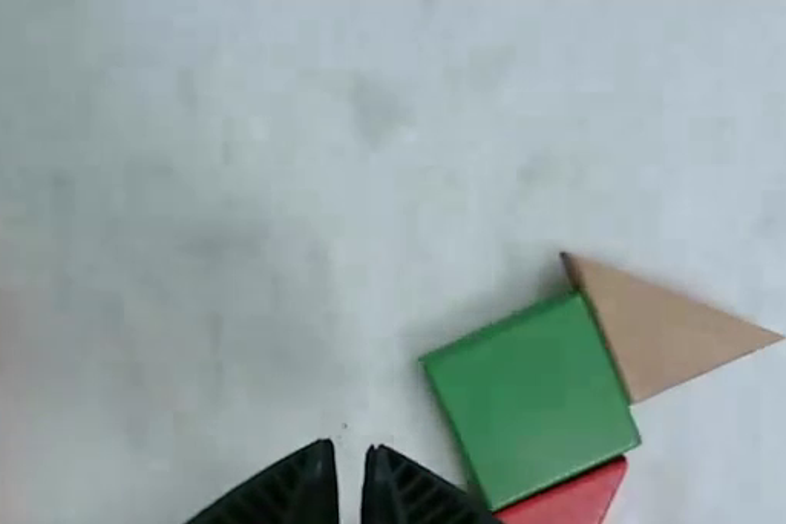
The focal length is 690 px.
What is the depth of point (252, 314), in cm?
14.6
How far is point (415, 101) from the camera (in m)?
0.14
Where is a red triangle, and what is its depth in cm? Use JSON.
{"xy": [566, 521], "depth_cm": 14.3}
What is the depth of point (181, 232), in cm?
14.4
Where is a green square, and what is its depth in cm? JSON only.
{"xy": [530, 394], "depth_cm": 14.3}
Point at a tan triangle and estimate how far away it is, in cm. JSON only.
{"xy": [662, 330], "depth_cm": 14.4}
